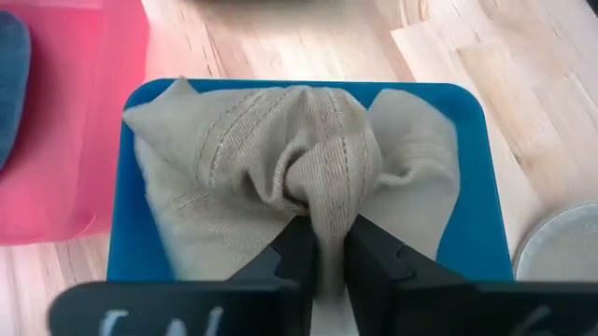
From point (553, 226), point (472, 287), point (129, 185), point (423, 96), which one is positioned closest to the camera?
point (472, 287)

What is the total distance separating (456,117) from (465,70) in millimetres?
111

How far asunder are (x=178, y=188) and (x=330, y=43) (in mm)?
184

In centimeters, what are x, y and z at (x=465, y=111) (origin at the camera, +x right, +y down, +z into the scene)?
(9.1, -3.3, 16.6)

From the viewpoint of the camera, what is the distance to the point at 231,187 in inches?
3.94

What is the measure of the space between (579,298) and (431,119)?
119mm

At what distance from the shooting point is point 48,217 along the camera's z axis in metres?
0.192

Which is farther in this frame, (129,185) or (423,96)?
(423,96)

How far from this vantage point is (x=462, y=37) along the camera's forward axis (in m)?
0.260

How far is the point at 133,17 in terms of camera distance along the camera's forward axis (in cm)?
22.9

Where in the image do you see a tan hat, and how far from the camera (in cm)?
[322, 190], 8.5 cm

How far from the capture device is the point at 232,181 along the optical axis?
0.323 feet

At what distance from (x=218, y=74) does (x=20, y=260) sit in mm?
176

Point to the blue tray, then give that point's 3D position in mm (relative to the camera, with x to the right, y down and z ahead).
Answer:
(472, 188), at (93, 9, 164)

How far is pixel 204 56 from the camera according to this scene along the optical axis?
0.232m

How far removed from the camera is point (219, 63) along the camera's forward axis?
0.760ft

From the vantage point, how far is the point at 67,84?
214 millimetres

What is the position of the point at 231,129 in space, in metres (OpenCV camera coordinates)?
(-0.023, -0.014, 0.100)

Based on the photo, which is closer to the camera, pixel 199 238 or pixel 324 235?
pixel 324 235
